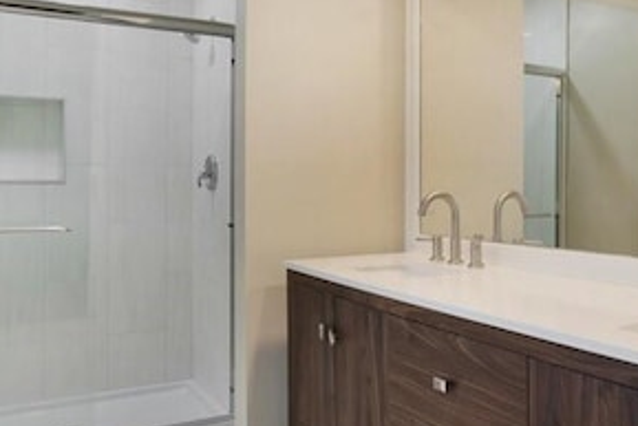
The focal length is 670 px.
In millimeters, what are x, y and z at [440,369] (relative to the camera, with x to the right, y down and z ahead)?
(281, 354, 1520)

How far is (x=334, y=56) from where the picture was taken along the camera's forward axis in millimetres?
2436

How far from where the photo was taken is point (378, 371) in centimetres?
176

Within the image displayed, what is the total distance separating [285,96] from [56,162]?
168cm

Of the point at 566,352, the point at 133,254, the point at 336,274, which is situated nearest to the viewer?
the point at 566,352

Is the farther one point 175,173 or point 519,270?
point 175,173

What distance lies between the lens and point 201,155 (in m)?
3.63

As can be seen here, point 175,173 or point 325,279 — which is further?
point 175,173

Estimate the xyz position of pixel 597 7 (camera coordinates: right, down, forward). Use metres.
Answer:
(0.78, -0.58, 1.79)

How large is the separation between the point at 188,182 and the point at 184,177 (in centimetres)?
3

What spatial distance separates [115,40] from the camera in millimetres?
3519

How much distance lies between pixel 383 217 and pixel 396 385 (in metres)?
0.96

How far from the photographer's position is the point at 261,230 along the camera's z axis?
2.34 metres

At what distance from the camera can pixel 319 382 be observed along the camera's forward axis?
81.7 inches

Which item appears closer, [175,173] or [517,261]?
[517,261]

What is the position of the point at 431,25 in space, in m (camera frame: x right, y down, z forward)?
(0.42, -0.70, 2.44)

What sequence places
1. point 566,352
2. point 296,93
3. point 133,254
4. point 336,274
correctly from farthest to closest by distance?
point 133,254 → point 296,93 → point 336,274 → point 566,352

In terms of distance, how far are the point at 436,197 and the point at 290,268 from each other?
531 mm

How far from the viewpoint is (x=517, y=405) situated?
130 centimetres

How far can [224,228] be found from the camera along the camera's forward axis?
3.35 metres

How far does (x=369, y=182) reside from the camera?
8.26 ft

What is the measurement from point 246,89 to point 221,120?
1049 millimetres

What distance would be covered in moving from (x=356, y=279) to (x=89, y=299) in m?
2.12
